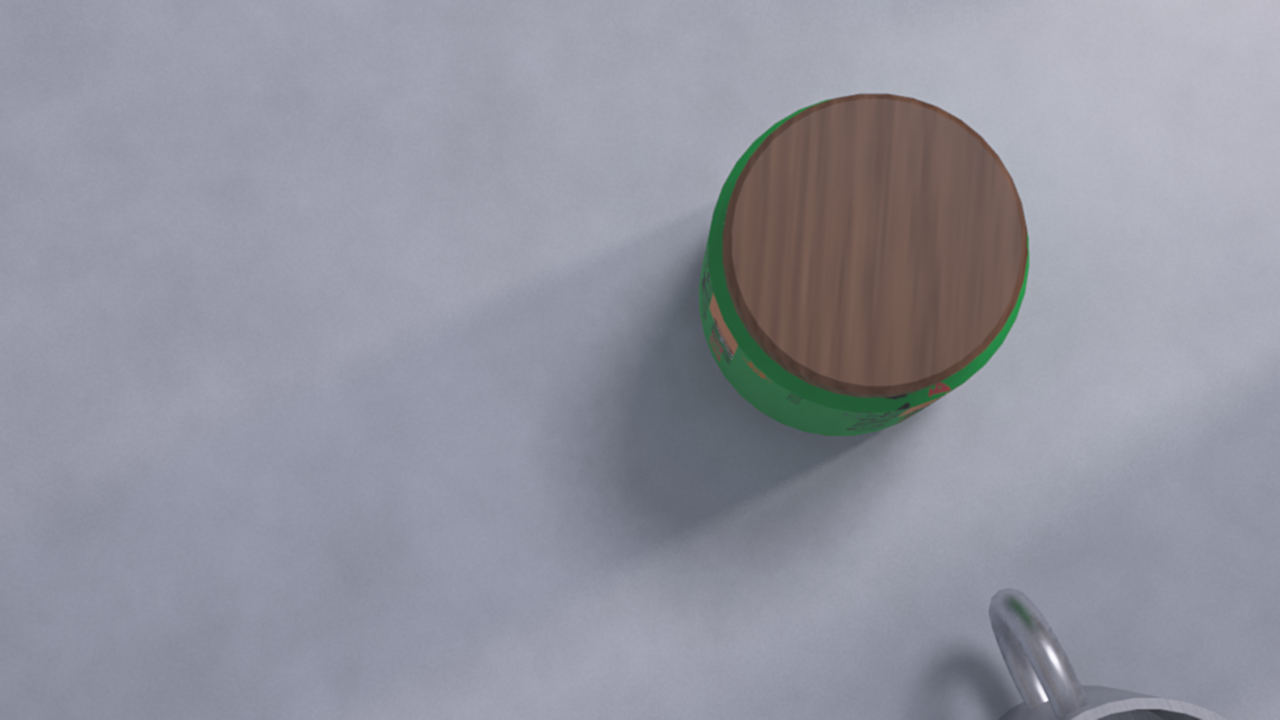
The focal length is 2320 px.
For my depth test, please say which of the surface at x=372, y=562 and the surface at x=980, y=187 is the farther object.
surface at x=372, y=562
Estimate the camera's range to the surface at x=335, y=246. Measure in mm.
730
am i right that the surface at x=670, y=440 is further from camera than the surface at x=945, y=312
yep
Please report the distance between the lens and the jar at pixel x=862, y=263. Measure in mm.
609
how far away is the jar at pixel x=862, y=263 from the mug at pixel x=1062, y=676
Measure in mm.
131
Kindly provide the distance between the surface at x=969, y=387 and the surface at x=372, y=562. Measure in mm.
194
